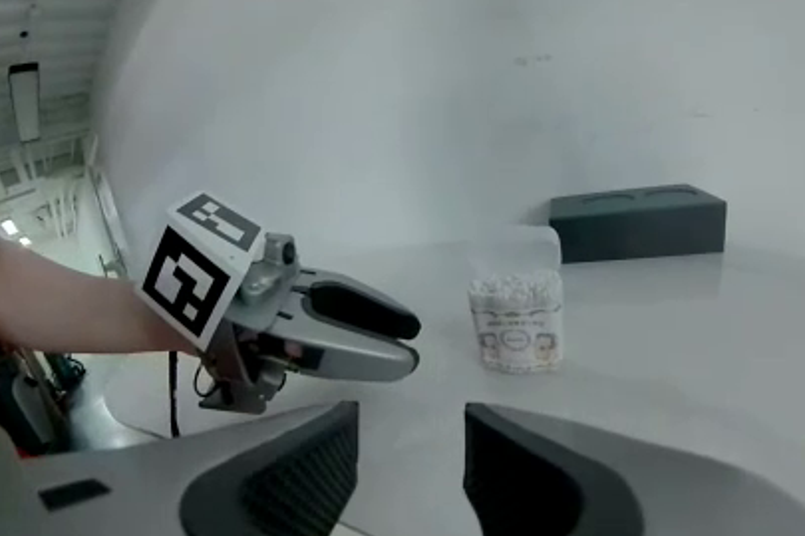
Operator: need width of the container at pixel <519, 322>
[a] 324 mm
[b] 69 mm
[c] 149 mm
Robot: [b]
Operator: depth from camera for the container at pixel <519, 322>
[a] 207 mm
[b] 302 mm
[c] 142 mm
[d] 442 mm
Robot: [a]
